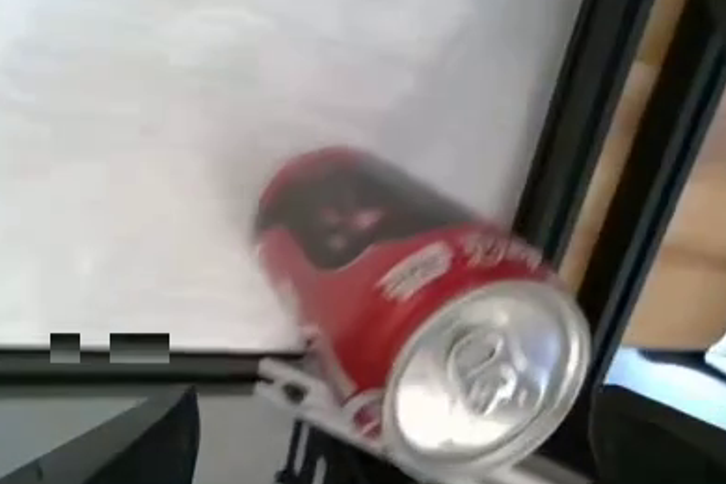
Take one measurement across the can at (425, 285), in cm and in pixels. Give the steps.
Actual size ≈ 5.5 cm
Edges: (345, 410), (472, 215)
Apparent size = √((472 − 345)² + (410 − 215)²) = 233 px
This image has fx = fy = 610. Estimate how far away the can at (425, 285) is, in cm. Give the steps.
Distance from the camera = focal length × actual size / apparent size = 610 × 5.5 / 233 = 14.4 cm
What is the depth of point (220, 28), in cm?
20.1
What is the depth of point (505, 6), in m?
0.231
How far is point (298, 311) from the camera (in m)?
0.170
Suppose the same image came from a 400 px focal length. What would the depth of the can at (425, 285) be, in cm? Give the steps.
Distance from the camera = focal length × actual size / apparent size = 400 × 5.5 / 233 = 9.4 cm
